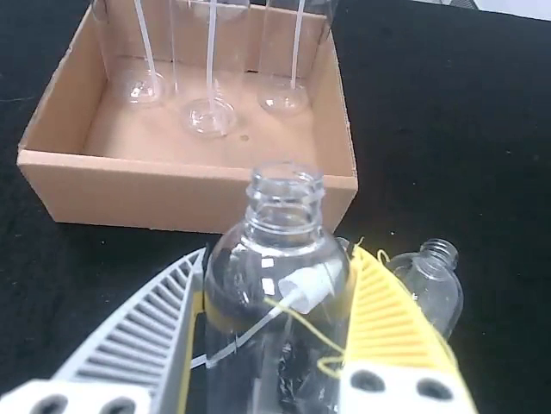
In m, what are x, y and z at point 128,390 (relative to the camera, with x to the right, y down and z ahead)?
(-0.025, 0.035, 0.073)

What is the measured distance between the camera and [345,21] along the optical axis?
39.4 cm

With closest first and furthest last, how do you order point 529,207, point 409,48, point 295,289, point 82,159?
point 295,289 → point 82,159 → point 529,207 → point 409,48

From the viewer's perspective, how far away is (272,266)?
4.19 inches

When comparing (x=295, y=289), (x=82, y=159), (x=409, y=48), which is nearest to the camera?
(x=295, y=289)

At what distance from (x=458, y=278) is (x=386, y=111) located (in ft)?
0.477

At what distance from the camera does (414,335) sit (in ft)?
0.295

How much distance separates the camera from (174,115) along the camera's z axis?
277mm

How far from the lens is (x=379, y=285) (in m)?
0.109

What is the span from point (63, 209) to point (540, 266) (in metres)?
0.279

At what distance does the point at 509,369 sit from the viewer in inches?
7.88

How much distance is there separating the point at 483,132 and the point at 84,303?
1.004 ft

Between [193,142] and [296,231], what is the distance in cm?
17.5

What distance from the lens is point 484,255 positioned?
0.790 feet

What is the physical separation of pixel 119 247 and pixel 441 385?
0.184 m

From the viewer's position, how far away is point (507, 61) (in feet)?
1.254

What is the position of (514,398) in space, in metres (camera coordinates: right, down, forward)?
(0.123, 0.097, 0.192)

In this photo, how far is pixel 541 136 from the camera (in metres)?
0.316

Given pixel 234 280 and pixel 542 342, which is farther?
pixel 542 342

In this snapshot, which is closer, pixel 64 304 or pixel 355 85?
pixel 64 304

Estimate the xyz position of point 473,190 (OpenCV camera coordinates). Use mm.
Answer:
(144, -8, 272)

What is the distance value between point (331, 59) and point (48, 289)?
0.213 m

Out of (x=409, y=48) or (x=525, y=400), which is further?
(x=409, y=48)
